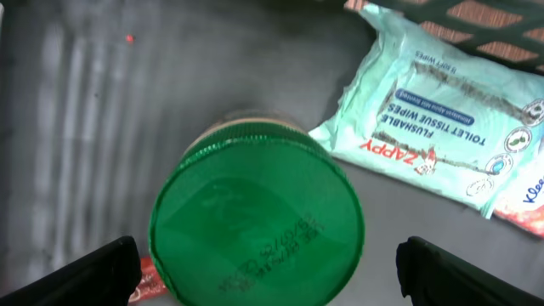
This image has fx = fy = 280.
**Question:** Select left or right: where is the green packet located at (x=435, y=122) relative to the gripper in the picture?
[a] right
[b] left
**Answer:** [a]

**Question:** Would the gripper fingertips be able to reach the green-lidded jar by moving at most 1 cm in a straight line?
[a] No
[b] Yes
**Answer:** [a]

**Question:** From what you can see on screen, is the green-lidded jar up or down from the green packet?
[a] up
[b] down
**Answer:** [b]

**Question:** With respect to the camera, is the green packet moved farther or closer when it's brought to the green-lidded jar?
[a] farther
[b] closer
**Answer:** [b]

